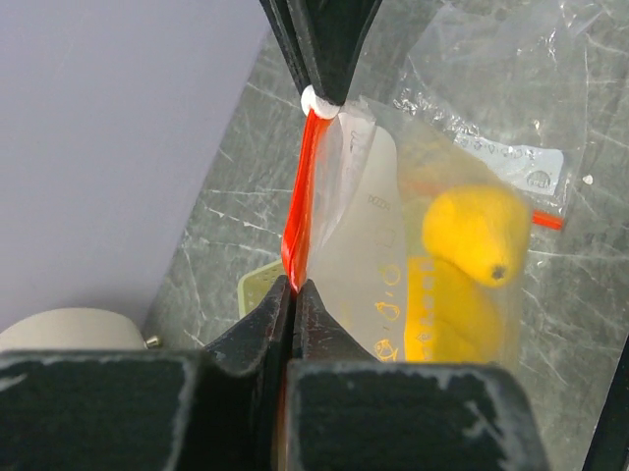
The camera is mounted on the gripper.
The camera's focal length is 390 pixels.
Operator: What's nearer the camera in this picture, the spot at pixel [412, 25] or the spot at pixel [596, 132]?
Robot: the spot at pixel [596, 132]
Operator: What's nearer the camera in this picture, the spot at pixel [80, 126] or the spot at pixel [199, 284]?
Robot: the spot at pixel [80, 126]
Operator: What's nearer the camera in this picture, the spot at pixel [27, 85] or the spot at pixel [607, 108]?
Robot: the spot at pixel [607, 108]
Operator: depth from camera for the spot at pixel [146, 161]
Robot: roughly 26.9 in
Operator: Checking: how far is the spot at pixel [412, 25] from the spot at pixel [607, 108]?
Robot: roughly 12.3 in
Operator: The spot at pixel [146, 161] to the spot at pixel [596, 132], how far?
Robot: roughly 26.1 in
